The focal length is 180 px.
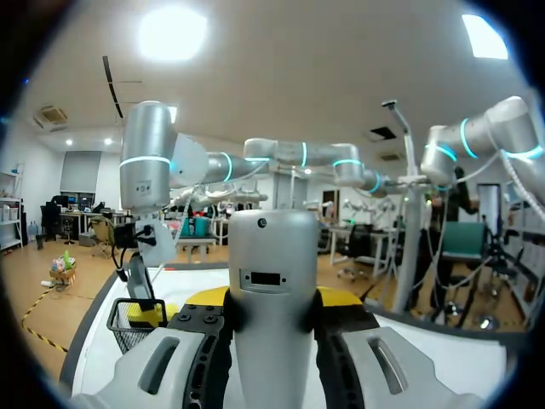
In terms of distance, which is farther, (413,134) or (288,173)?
(288,173)

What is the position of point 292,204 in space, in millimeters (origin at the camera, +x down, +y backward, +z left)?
(-202, -5334, -460)

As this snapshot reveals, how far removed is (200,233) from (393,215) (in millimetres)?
3651

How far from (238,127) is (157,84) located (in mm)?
1847

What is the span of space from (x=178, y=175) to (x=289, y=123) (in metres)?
3.076

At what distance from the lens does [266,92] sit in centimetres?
211.4

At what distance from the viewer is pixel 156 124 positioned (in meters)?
0.226

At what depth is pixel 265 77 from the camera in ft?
5.830

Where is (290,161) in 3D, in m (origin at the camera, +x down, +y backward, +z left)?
(-0.206, -0.733, -0.058)

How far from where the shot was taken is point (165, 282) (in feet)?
1.466

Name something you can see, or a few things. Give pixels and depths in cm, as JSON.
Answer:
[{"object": "probe", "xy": [272, 286], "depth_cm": 7.9}]

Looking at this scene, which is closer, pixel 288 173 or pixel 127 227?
pixel 127 227

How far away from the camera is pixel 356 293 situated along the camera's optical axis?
6.601 ft

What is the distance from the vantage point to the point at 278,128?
319.9cm

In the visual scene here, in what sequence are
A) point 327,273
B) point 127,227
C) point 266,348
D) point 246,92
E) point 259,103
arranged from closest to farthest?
point 266,348, point 127,227, point 246,92, point 259,103, point 327,273

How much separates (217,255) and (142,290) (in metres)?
3.711

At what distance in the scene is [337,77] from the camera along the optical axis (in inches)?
64.14

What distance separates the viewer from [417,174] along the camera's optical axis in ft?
2.582
